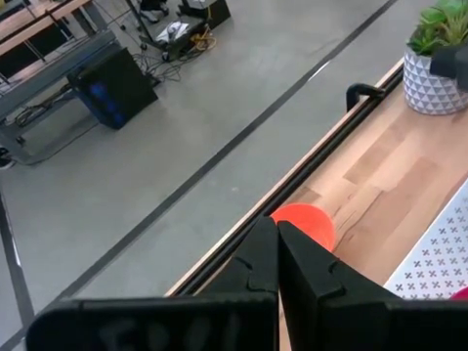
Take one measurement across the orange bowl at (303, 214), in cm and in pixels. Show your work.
True size ~ 9.7 cm
Opposite edges: (282, 207), (334, 235)
Apparent size = sqrt((334 - 282)**2 + (235 - 207)**2) = 59 px
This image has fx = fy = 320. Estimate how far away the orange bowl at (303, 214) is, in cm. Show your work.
Distance = focal length * true size / apparent size = 320 * 9.7 / 59 = 52.6 cm
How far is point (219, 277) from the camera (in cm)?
6.6
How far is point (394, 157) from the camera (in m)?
0.575
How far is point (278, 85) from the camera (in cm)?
232.5
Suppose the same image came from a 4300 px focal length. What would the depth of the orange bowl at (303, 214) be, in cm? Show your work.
Distance = focal length * true size / apparent size = 4300 * 9.7 / 59 = 706.9 cm
